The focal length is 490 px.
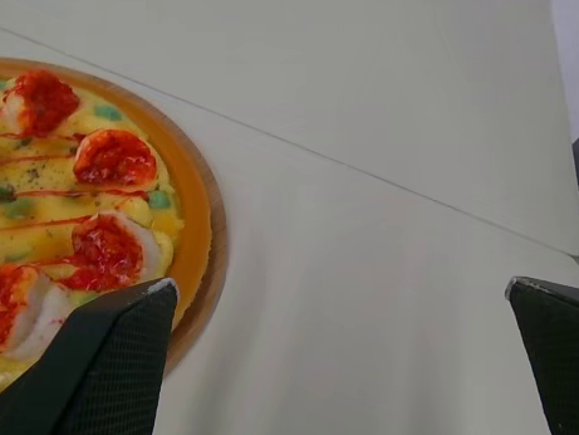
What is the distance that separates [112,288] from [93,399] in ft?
0.42

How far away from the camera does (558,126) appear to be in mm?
369

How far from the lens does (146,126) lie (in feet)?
0.82

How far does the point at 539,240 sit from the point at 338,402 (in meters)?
0.17

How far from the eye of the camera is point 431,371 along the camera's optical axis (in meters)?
0.22

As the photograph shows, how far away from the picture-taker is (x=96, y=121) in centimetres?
23.8

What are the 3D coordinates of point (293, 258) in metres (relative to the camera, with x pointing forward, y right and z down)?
(0.236, 0.002, 0.020)

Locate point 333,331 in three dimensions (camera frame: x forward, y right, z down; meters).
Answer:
(0.217, 0.020, 0.051)

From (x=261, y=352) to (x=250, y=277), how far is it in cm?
3.6

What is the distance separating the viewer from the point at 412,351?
0.22 meters

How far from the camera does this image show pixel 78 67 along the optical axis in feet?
0.93

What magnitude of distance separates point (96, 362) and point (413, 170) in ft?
0.86

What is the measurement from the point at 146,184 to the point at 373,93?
7.18 inches

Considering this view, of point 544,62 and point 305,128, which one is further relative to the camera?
point 544,62

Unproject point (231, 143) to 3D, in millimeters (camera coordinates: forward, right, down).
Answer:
(271, -31, -39)

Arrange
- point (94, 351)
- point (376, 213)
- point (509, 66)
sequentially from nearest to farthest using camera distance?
point (94, 351) < point (376, 213) < point (509, 66)

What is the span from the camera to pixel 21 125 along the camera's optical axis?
0.22m

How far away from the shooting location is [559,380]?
81mm

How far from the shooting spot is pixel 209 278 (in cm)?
21.7

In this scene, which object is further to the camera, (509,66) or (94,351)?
(509,66)

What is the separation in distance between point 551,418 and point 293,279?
0.15 meters

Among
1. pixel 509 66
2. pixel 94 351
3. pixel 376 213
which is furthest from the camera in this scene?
pixel 509 66

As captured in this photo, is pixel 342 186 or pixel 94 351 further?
pixel 342 186
